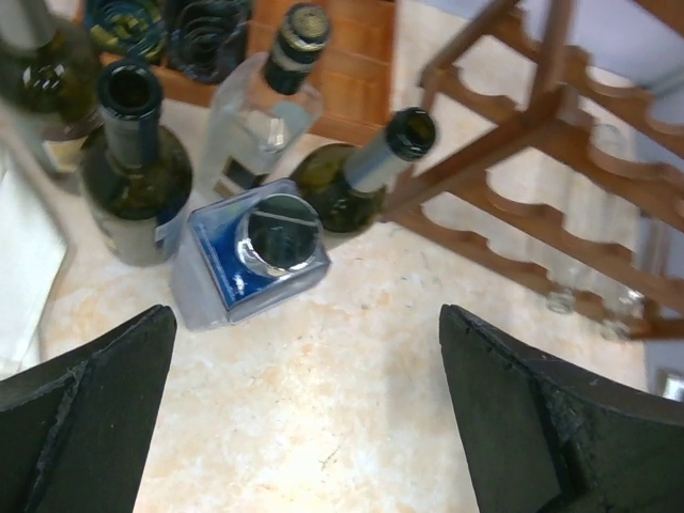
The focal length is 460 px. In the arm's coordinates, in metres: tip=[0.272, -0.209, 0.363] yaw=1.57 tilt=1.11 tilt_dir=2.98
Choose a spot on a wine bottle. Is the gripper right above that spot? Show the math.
Wine bottle: pixel (39, 58)
Spot straight below the gripper: (196, 345)
Gap right in the picture: about -0.121 m
Gap up in the picture: about 0.156 m
Picture right, in the arm's axes = (cos(yaw), sin(yaw)) = (cos(1.57), sin(1.57)) = (0.001, 1.000)
Picture up, in the arm's axes = (-sin(yaw), cos(yaw)) = (-1.000, 0.001)
Move = gap right * picture right + gap up * picture up = -0.121 * (0.001, 1.000) + 0.156 * (-1.000, 0.001) = (-0.156, -0.121) m
Target = tip + move = (0.272, -0.209) + (-0.156, -0.121) = (0.116, -0.330) m
Distance to move = sqrt((-0.156)^2 + (-0.121)^2) = 0.197 m
Lined up (within 0.02 m)? 0.197 >= 0.02, so no
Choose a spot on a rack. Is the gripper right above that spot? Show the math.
Rack: pixel (552, 127)
Spot straight below the gripper: (196, 345)
Gap right in the picture: about 0.214 m
Gap up in the picture: about 0.148 m
Picture right, in the arm's axes = (cos(yaw), sin(yaw)) = (cos(1.57), sin(1.57)) = (0.001, 1.000)
Picture up, in the arm's axes = (-sin(yaw), cos(yaw)) = (-1.000, 0.001)
Move = gap right * picture right + gap up * picture up = 0.214 * (0.001, 1.000) + 0.148 * (-1.000, 0.001) = (-0.148, 0.214) m
Target = tip + move = (0.272, -0.209) + (-0.148, 0.214) = (0.124, 0.005) m
Distance to move = sqrt((-0.148)^2 + 0.214^2) = 0.260 m
Lined up (within 0.02 m)? 0.260 >= 0.02, so no
